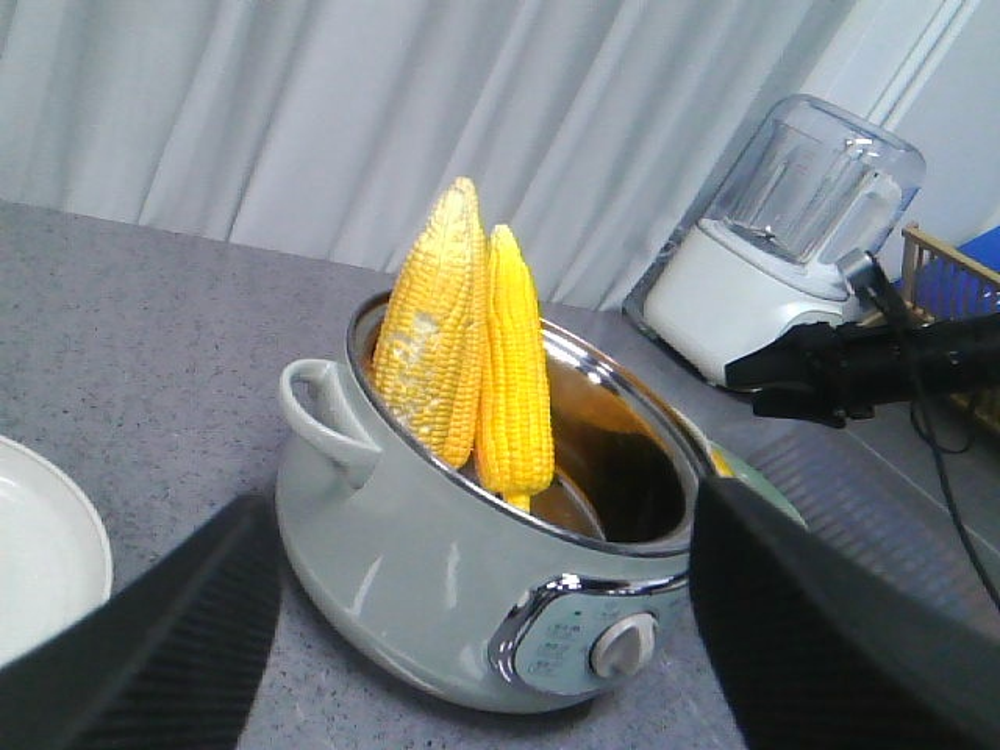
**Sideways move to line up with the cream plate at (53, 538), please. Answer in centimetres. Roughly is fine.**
left: 20 centimetres

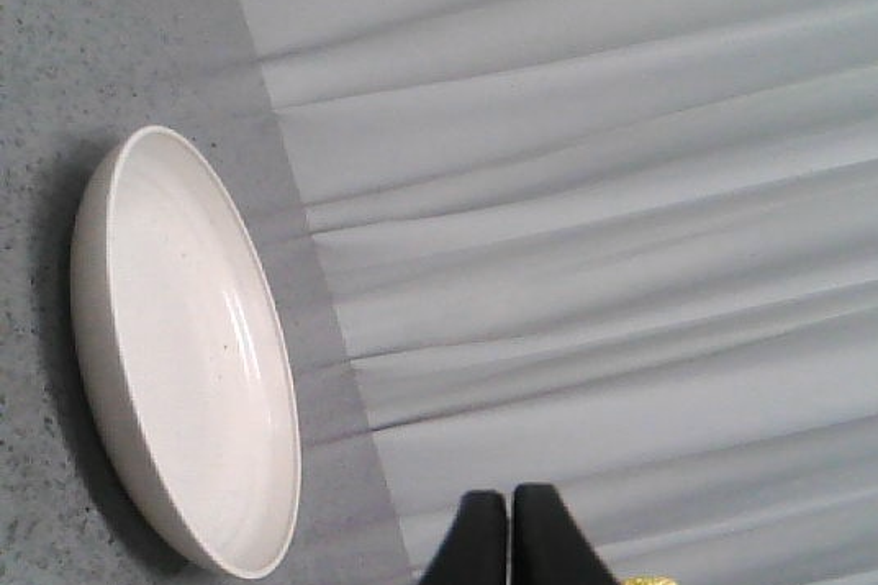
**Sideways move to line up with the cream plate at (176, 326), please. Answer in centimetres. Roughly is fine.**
left: 14 centimetres

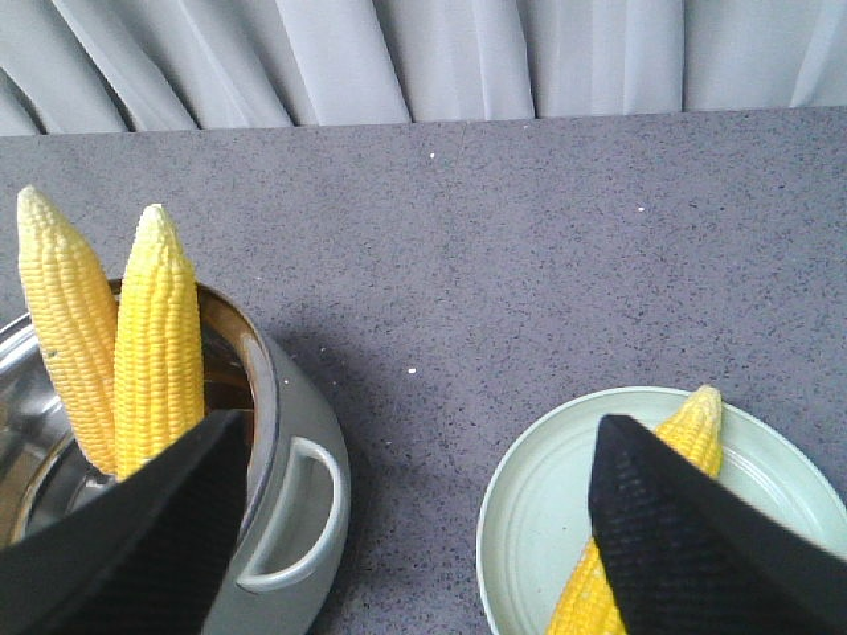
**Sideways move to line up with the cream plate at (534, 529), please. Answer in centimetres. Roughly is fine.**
right: 7 centimetres

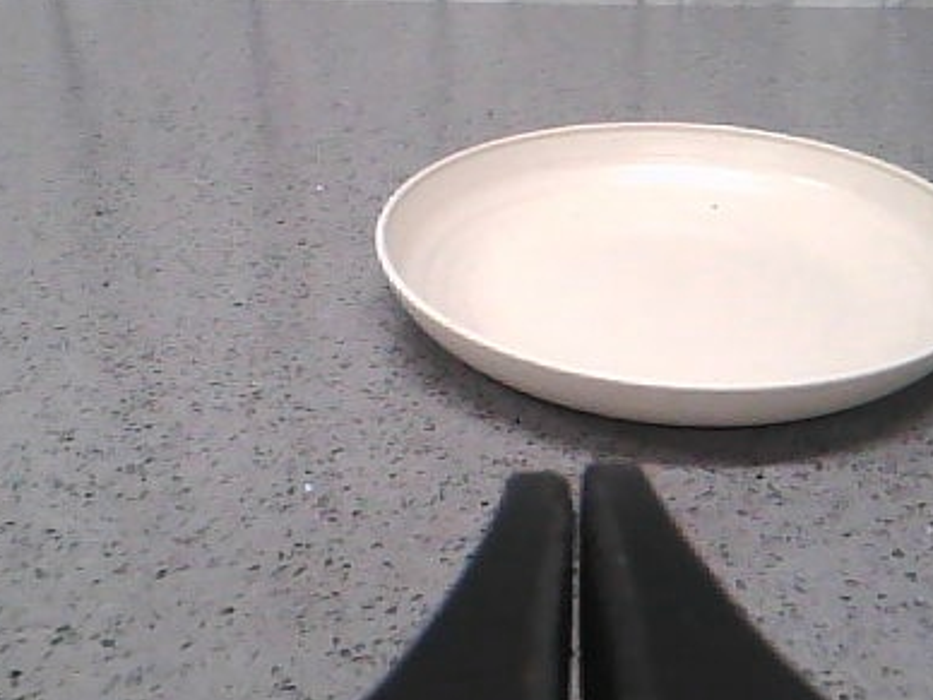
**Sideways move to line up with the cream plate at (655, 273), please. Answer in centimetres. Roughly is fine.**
right: 3 centimetres

